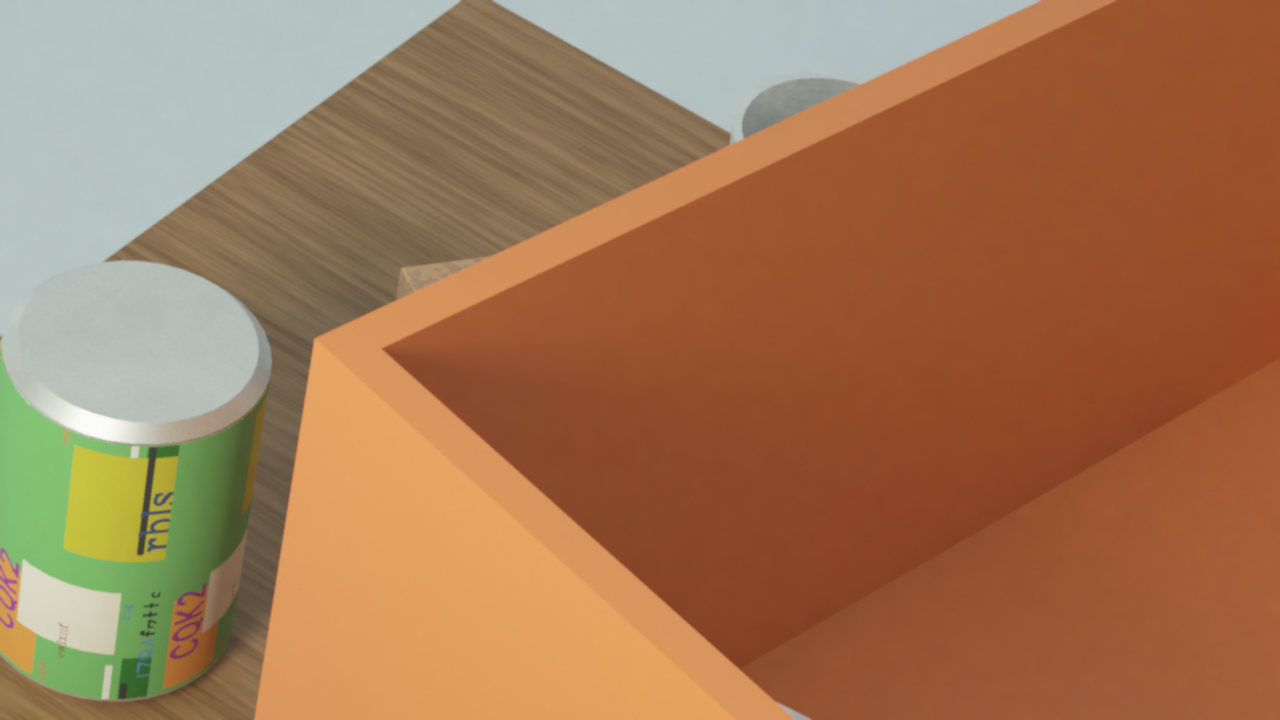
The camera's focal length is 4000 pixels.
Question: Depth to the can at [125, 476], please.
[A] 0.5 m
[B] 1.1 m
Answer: [B]

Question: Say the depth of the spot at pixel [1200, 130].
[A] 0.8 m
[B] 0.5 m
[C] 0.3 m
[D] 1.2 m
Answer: [D]

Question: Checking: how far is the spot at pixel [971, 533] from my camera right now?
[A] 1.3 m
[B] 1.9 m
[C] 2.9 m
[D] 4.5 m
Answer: [A]

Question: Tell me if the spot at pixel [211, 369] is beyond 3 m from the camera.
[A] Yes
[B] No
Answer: [B]

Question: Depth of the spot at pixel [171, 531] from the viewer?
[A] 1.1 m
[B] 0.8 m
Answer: [A]

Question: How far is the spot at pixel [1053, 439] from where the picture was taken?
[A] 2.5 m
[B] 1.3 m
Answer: [B]

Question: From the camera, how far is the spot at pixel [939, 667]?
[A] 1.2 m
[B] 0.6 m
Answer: [A]

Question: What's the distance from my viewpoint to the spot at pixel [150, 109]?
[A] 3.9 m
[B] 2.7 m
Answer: [B]

